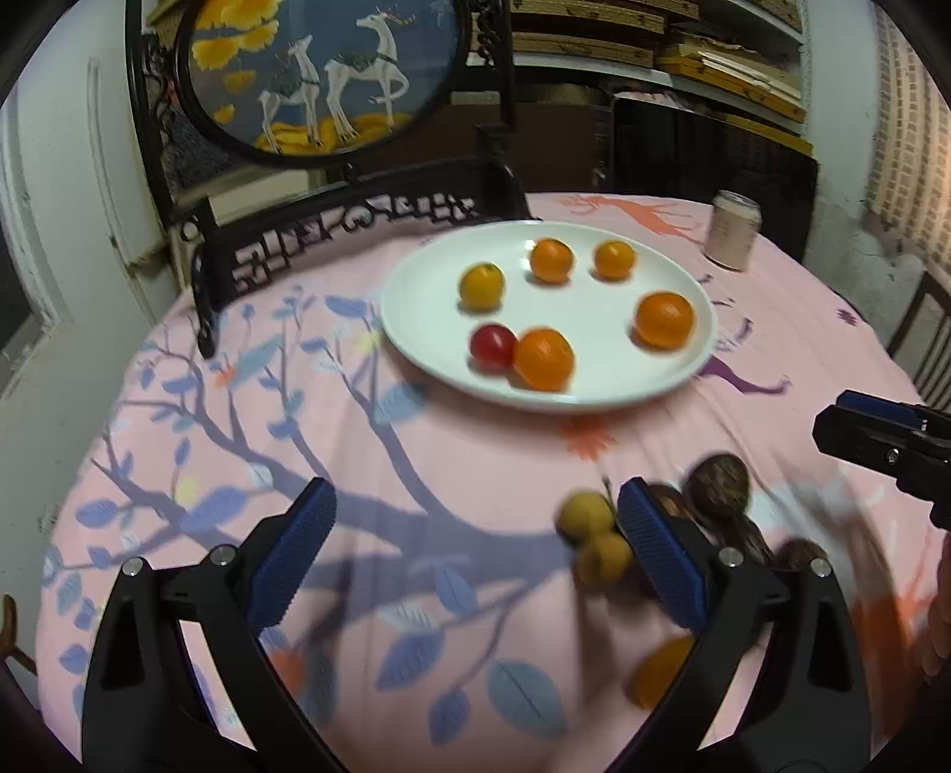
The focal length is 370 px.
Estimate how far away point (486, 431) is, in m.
0.205
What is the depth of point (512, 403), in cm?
18.6
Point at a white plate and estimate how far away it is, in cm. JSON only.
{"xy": [424, 323], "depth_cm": 26.8}
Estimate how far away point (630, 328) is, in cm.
26.3
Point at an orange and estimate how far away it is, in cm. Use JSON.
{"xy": [542, 363], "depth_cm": 19.5}
